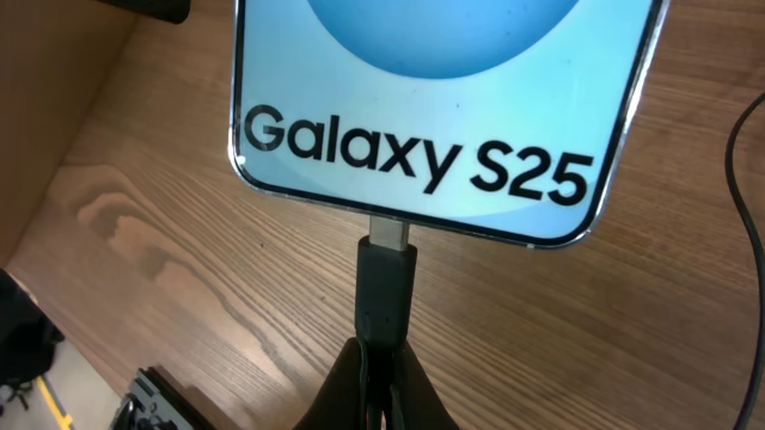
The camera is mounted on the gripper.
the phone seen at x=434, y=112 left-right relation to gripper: right
